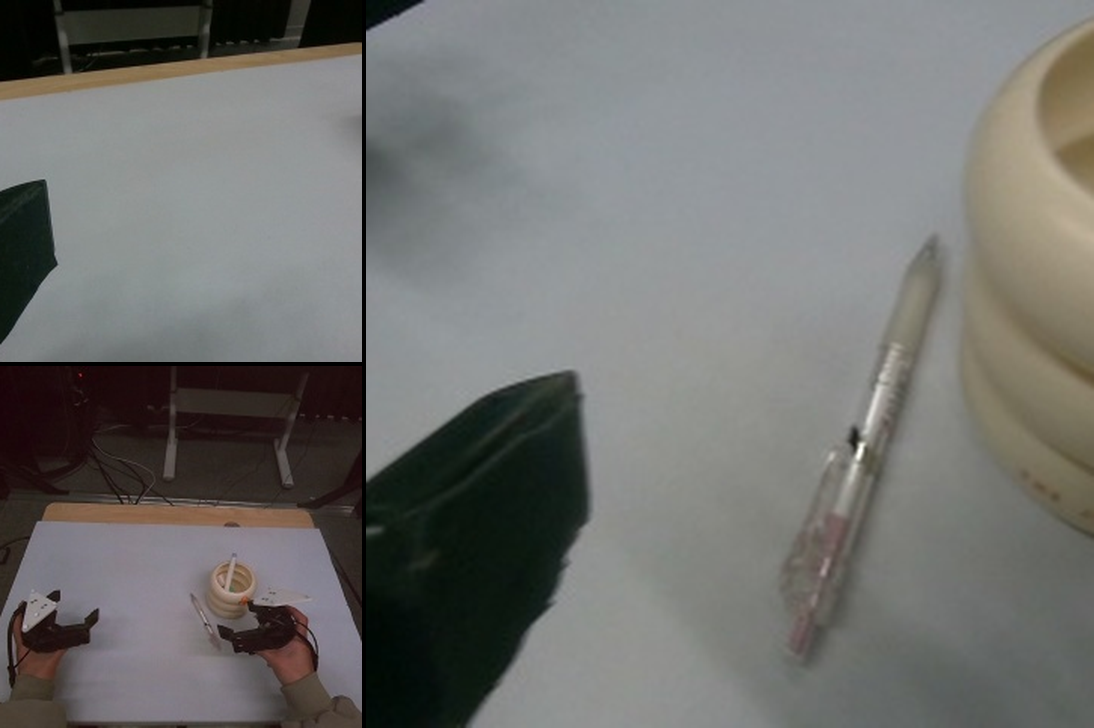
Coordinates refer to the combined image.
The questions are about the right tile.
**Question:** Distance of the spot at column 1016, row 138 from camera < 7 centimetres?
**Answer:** no

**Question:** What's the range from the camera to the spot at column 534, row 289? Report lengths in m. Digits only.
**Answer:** 0.276

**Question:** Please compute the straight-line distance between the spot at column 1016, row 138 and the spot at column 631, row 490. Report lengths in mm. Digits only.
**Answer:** 149

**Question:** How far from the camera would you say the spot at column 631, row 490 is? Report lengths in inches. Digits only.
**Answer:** 8.3

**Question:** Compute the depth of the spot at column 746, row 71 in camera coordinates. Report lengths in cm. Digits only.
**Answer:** 33.2

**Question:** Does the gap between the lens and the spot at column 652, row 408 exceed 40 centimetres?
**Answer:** no

